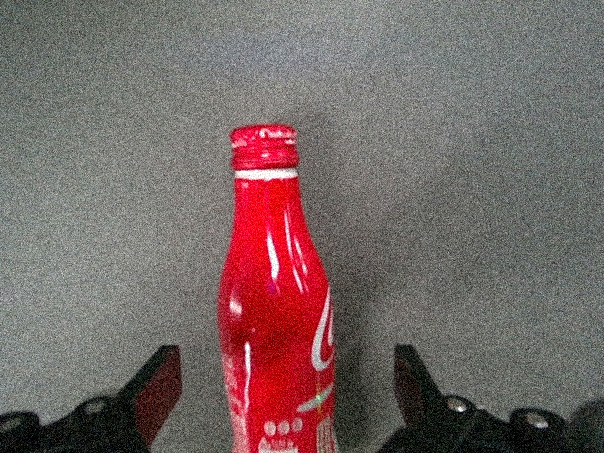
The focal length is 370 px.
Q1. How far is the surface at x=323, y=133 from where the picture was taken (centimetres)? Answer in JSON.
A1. {"value_cm": 18}

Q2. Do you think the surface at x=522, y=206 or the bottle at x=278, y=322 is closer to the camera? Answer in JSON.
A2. {"value": "bottle at x=278, y=322"}

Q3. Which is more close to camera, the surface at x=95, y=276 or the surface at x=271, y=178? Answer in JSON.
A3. {"value": "surface at x=271, y=178"}

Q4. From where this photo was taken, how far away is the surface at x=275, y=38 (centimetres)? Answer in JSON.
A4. {"value_cm": 17}

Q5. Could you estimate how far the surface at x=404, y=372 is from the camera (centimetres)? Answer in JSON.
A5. {"value_cm": 12}

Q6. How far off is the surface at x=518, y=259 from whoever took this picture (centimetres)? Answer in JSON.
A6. {"value_cm": 19}

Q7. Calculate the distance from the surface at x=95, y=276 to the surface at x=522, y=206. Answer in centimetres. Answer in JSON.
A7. {"value_cm": 22}

